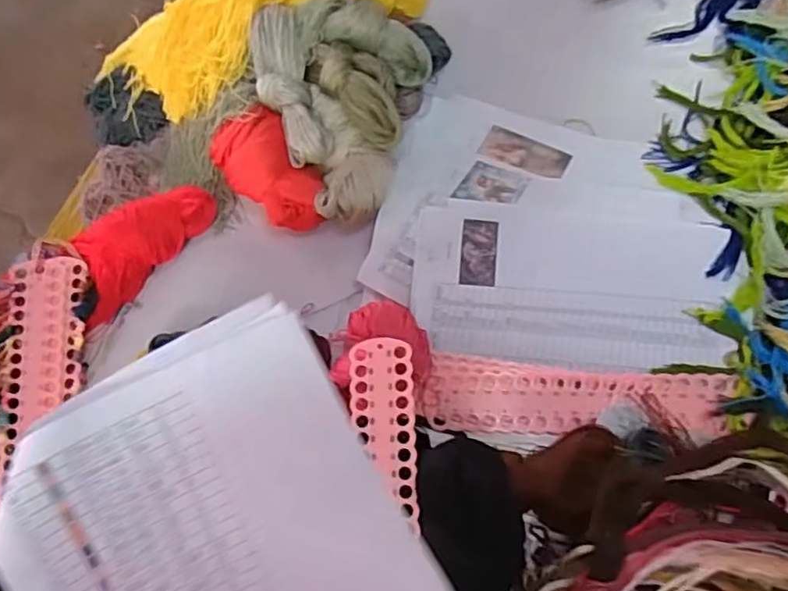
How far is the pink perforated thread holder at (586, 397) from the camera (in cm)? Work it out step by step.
Endpoints: (424, 395), (721, 420)
Real size ≈ 28.6 cm
Apparent size = √((721 − 424)² + (420 − 395)²) = 298 px
Focal length ≈ 620 px
Depth = focal length × real size / apparent size = 620 × 28.6 / 298 = 59.5 cm
